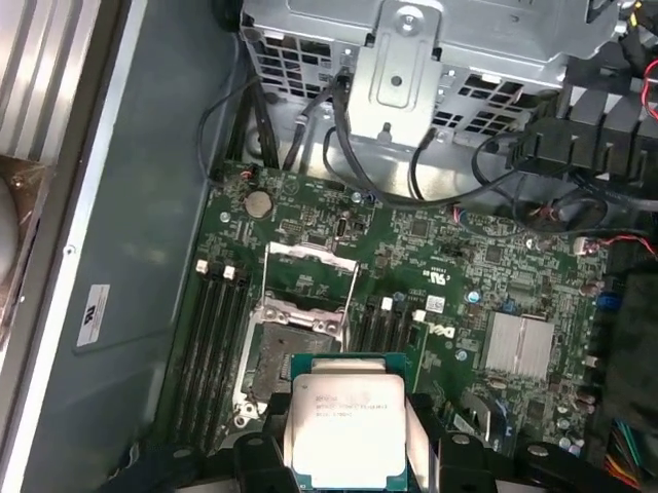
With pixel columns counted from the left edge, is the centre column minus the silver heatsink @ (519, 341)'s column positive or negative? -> negative
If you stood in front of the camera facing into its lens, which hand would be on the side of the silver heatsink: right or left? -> left
